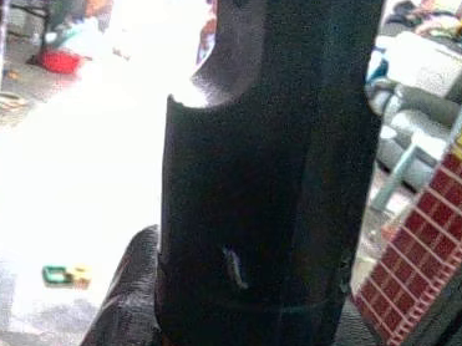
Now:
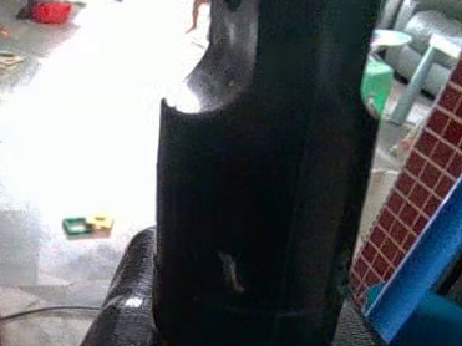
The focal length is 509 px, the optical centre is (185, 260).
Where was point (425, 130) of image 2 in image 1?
[402, 226]
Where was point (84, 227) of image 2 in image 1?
[63, 276]
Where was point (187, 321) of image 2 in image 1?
on the gripper
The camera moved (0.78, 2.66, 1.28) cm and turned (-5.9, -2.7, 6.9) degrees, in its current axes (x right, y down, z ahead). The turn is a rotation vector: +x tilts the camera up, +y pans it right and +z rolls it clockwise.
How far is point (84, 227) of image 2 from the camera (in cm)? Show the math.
In image 1: (63, 276)
Lens distortion: small
Corrected for the turn = (63, 276) rotated by (5.9, 2.7, -6.9) degrees = (88, 237)
Parallax in y = 237 − 227 = 10 px
Pixels from centre = 237 − 260 = -23 px
Depth = (focal length × move down − pixels from centre × move ahead) ÷ parallax = (509 × 2.66 − (-23) × 1.28) ÷ 10 = (1353.94 − (-29.44)) ÷ 10 = 1383.38 ÷ 10 = 138.3 cm
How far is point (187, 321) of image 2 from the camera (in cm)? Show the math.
In image 1: it moves with the camera, so can't triangulate
Estimated depth ≈ 6.0 cm
